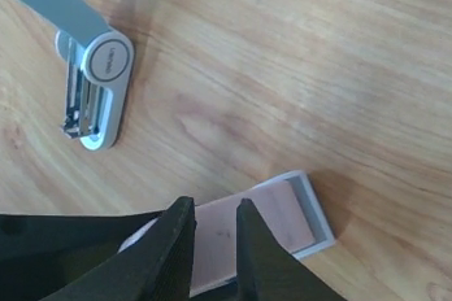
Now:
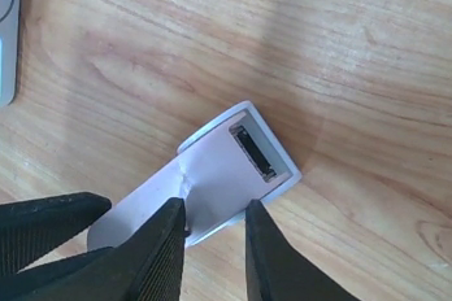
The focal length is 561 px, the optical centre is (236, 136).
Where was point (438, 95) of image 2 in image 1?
[449, 171]
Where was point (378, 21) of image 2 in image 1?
[405, 105]
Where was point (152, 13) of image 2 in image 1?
[231, 83]
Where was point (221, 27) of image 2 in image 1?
[283, 100]
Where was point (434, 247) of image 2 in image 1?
out of view
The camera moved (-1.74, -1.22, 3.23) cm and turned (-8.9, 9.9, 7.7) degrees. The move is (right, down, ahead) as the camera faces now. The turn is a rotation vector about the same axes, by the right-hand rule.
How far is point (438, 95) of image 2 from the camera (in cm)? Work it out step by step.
In image 1: (449, 171)
Lens distortion: small
Without the rotation = (449, 171) rotated by (8.9, -9.9, -7.7) degrees = (342, 63)
Shift in x = 342 − 438 = -96 px
Pixels from centre = 342 − 236 = 106 px
Depth = (focal length × move right − pixels from centre × move ahead) / shift = (561 × (-1.74) − 106 × 3.23) / (-96) = (-976.14 − 342.38) / (-96) = -1318.52 / (-96) = 13.7 cm
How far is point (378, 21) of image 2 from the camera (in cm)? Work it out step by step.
In image 1: (405, 105)
Lens distortion: small
Without the rotation = (405, 105) rotated by (8.9, -9.9, -7.7) degrees = (295, 3)
Shift in x = 295 − 378 = -83 px
Pixels from centre = 295 − 236 = 59 px
Depth = (focal length × move right − pixels from centre × move ahead) / shift = (561 × (-1.74) − 59 × 3.23) / (-83) = (-976.14 − 190.57) / (-83) = -1166.71 / (-83) = 14.1 cm
